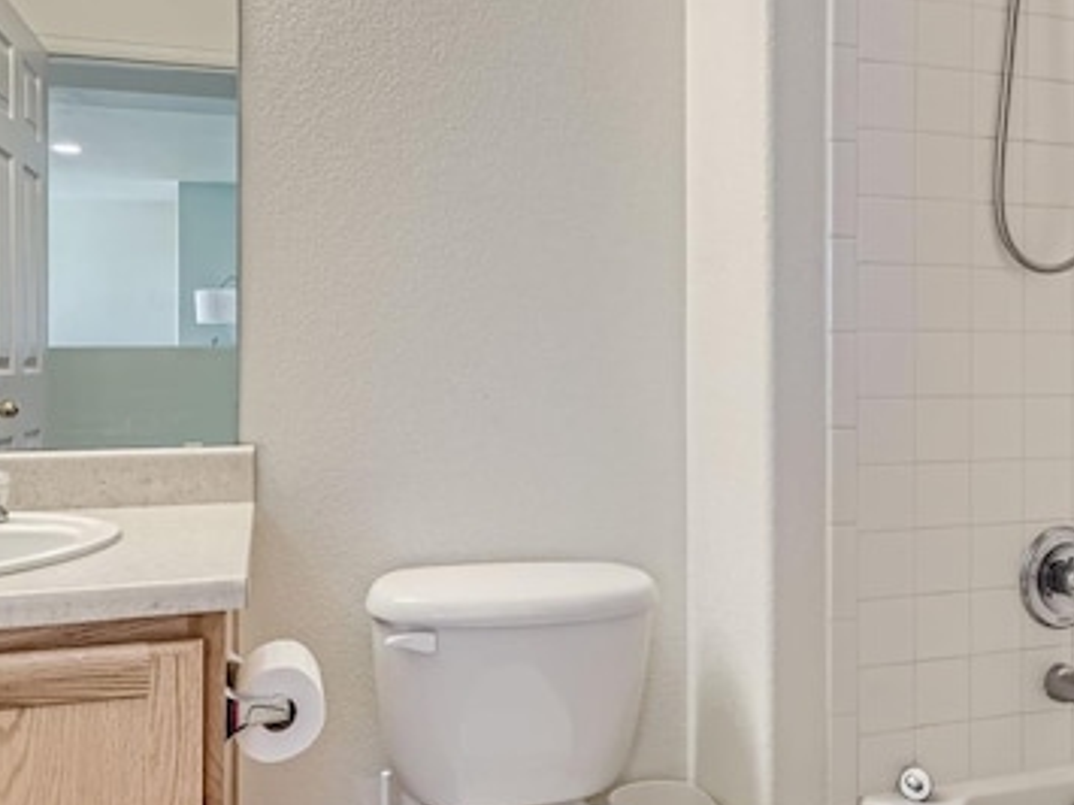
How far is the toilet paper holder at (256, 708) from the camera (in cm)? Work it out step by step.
Opposite edges: (235, 657), (235, 736)
Real size ≈ 10.2 cm
Size in the image = 736 − 657 = 79 px
Focal length ≈ 980 px
Depth = focal length × real size ÷ size in the image = 980 × 10.2 ÷ 79 = 126.5 cm
